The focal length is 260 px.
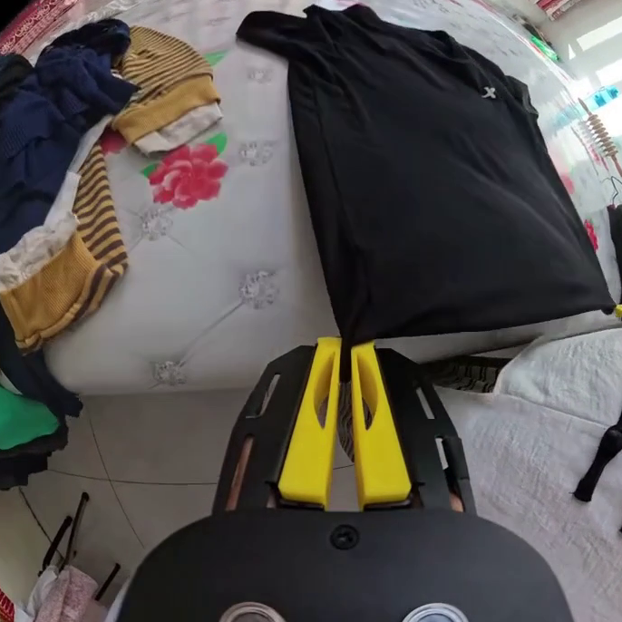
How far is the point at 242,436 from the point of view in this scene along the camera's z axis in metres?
0.073

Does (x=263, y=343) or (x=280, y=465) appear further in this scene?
(x=263, y=343)

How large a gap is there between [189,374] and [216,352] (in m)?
0.037

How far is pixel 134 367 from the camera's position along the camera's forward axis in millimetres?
221

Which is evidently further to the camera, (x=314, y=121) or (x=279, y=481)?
(x=314, y=121)

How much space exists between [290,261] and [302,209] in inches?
2.22

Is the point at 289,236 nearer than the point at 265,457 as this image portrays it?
No

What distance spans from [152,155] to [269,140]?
0.437 ft

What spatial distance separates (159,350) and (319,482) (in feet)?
0.726

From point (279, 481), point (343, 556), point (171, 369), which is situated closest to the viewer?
point (343, 556)

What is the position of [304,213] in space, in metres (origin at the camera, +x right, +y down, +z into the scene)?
(-0.009, -0.098, 0.249)

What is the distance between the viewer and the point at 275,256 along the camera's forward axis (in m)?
0.240

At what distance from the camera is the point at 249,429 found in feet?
0.248

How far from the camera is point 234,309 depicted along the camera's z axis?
0.231 metres

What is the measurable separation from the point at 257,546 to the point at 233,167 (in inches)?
11.61

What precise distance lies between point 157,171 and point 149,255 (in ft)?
0.316

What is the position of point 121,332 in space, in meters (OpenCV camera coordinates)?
(-0.187, 0.015, 0.214)

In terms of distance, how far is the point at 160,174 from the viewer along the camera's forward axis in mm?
232

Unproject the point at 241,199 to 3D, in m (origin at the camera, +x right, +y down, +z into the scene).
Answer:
(-0.071, -0.111, 0.242)

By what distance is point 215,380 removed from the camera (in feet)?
0.790

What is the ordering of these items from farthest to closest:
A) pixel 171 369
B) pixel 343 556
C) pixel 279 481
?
pixel 171 369
pixel 279 481
pixel 343 556

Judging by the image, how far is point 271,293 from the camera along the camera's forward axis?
9.28 inches

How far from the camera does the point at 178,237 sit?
22.9 cm
